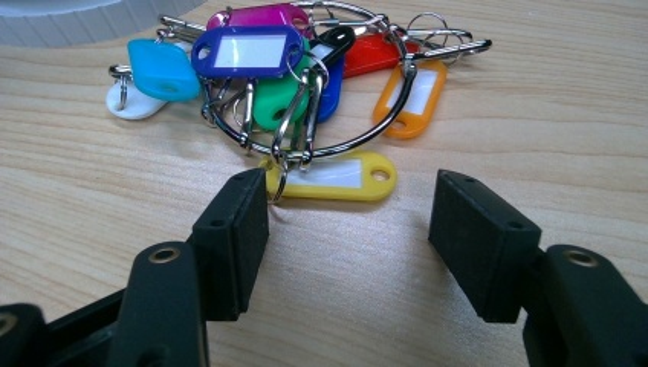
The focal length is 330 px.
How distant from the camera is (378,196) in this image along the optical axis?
0.11 m

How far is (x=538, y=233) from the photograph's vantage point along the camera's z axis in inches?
2.53

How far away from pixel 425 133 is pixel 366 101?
0.03 meters

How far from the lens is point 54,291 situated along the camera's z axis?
0.324 feet

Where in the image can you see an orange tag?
(413,95)

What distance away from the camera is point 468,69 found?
0.480 feet

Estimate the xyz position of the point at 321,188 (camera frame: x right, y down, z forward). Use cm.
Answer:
(-0.1, 0.2, 11.1)

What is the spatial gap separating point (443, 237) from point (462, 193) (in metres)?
0.01

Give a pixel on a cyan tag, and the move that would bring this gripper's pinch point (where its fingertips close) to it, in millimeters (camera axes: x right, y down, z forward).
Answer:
[162,71], offset (-66, -47, 6)

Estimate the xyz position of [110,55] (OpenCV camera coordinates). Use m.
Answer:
(-0.096, -0.058, 0.149)

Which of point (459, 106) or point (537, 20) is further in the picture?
point (537, 20)

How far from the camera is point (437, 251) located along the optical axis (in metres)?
0.10

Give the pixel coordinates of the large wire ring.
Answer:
[370,133]

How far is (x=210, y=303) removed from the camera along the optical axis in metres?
0.07

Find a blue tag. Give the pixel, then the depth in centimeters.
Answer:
(249,51), 12.2 centimeters

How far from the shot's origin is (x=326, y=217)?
4.38 inches

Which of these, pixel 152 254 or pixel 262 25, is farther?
pixel 262 25

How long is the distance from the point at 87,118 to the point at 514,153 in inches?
6.55

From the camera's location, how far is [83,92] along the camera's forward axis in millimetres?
138

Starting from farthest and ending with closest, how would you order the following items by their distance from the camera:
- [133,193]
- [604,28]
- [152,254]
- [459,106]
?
[604,28], [459,106], [133,193], [152,254]

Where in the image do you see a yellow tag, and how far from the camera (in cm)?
[336,178], 11.3 cm

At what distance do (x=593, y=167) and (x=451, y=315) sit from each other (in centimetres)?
8.1
